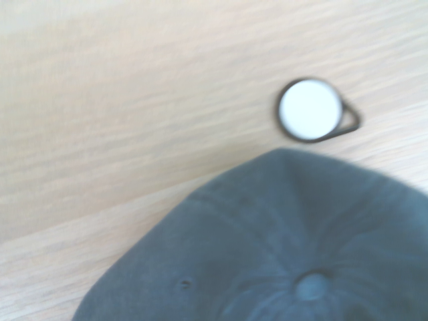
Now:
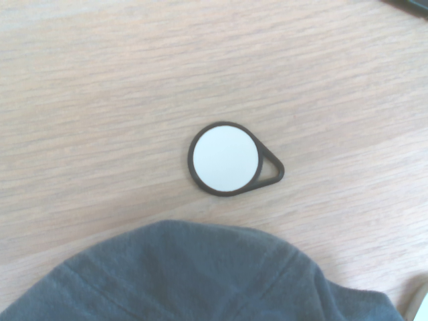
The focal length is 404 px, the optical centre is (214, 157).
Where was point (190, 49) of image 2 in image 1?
[273, 16]
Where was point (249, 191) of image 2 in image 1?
[331, 138]
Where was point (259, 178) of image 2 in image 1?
[340, 127]
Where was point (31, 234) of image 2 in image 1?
[143, 179]
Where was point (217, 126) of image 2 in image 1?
[301, 81]
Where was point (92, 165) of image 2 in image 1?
[192, 119]
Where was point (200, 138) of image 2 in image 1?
[286, 92]
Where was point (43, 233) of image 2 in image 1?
[152, 178]
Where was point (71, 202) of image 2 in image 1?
[176, 151]
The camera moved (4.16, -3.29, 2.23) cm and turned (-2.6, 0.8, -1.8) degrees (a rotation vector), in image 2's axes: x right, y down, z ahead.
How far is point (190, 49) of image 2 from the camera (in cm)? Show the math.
Same point in image 1: (273, 16)
Lens distortion: small
Without the rotation = (273, 16) rotated by (2.6, -0.8, 1.8) degrees = (273, -3)
Parallax in x = 273 - 190 = 83 px
Pixels from centre = 273 - 214 = 59 px
Depth = (focal length * move right - pixels from centre * move ahead) / parallax = (404 * 4.16 - 59 * 2.23) / 83 = (1680.64 - 131.57) / 83 = 1549.07 / 83 = 18.7 cm
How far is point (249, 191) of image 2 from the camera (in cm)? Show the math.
Same point in image 1: (331, 138)
Lens distortion: small
Without the rotation = (331, 138) rotated by (2.6, -0.8, 1.8) degrees = (326, 123)
Parallax in x = 326 - 249 = 77 px
Pixels from centre = 326 - 214 = 112 px
Depth = (focal length * move right - pixels from centre * move ahead) / parallax = (404 * 4.16 - 112 * 2.23) / 77 = (1680.64 - 249.76) / 77 = 1430.88 / 77 = 18.6 cm
